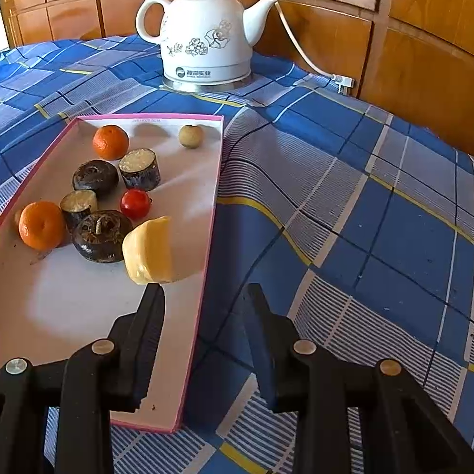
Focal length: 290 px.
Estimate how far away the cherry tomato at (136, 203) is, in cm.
24.2
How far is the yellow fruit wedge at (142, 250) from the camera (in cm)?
19.9
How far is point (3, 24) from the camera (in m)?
1.814
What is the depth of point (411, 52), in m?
0.339
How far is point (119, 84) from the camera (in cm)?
44.9
